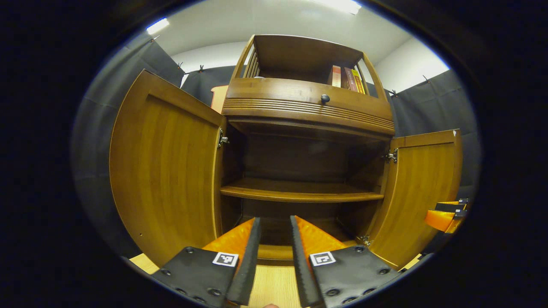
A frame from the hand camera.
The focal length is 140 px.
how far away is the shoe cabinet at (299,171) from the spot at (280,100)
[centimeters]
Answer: ~46.0 cm.
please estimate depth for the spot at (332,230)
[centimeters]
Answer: ~58.6 cm.
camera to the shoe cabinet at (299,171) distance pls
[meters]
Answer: ~0.712 m.
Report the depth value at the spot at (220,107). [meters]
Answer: ~0.913 m.
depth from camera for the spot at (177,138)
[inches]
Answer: ~8.2 in.
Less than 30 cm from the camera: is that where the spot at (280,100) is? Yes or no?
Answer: No.
